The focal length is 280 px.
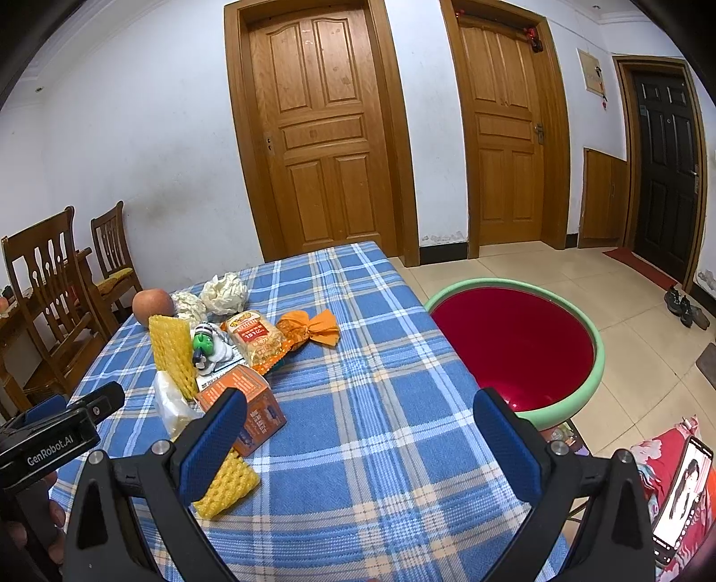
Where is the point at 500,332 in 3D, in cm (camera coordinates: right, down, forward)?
(23.2, 3.5, 40.6)

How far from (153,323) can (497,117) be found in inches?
86.74

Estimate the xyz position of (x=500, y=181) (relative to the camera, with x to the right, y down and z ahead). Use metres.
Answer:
(1.053, -0.968, 1.684)

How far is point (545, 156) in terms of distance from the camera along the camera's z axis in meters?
1.56

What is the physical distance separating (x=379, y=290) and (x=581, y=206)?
2360 millimetres

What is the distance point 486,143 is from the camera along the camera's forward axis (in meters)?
1.53

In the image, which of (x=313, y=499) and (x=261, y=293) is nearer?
(x=313, y=499)

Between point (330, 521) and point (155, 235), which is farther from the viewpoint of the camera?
point (155, 235)

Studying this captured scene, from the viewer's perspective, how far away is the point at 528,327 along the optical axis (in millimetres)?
374

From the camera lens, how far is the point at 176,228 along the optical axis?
143.4 cm

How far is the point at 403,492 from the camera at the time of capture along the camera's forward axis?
5.60 inches

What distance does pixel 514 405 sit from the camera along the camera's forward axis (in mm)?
439

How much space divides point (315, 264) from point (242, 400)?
0.39 metres

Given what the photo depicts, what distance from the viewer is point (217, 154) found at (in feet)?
4.12

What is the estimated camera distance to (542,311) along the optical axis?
343mm

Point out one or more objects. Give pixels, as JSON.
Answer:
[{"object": "orange carton", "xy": [250, 402]}]

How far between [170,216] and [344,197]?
46.08 inches

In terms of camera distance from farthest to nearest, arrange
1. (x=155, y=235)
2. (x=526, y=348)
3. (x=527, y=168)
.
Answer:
1. (x=527, y=168)
2. (x=155, y=235)
3. (x=526, y=348)
